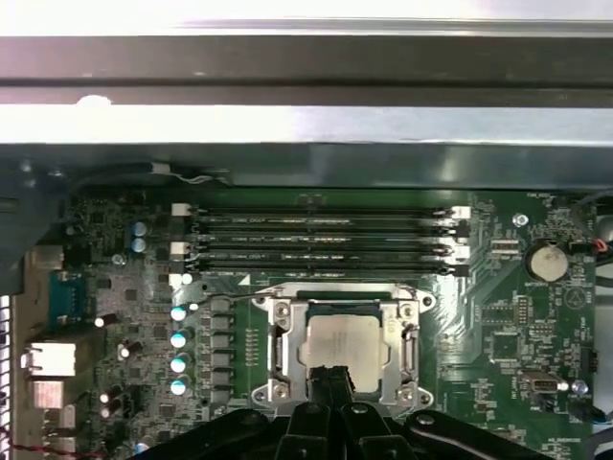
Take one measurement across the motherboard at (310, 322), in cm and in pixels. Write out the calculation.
Real span ≈ 30.4 cm
Endpoints: (48, 322), (593, 322)
Apparent span = 593 − 48 = 545 px
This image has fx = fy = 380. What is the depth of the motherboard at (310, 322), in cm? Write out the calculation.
Depth = focal length × real span / apparent span = 380 × 30.4 / 545 = 21.2 cm
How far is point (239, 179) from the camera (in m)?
0.206
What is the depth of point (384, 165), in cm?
15.6
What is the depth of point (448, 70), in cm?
6.4
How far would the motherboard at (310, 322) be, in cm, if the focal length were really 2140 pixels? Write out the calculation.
Depth = focal length × real span / apparent span = 2140 × 30.4 / 545 = 119.4 cm
